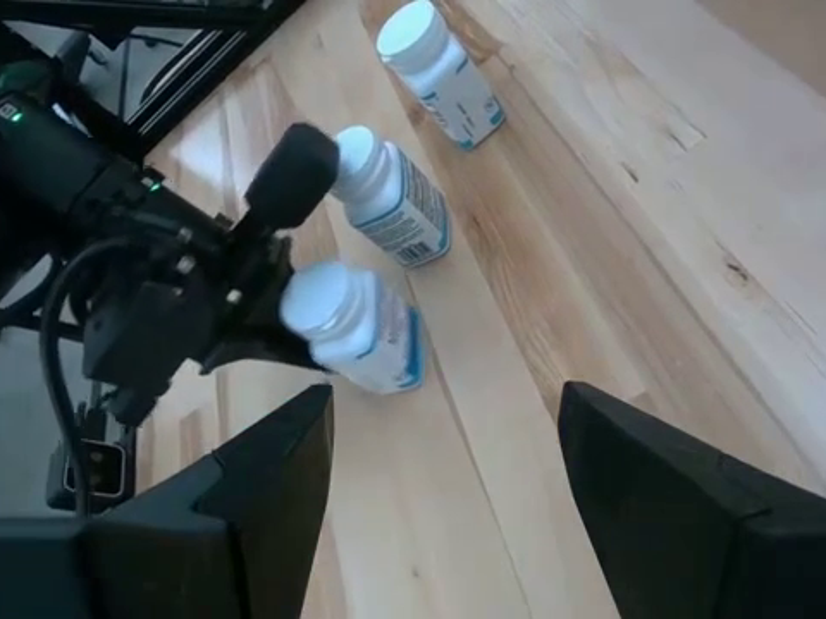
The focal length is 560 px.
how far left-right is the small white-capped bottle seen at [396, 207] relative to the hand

left: 0.4 inches

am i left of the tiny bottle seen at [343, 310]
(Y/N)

N

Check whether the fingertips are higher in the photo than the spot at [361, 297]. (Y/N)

N

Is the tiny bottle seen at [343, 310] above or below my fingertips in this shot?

above

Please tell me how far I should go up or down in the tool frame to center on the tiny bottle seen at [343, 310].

down: 1.4 inches

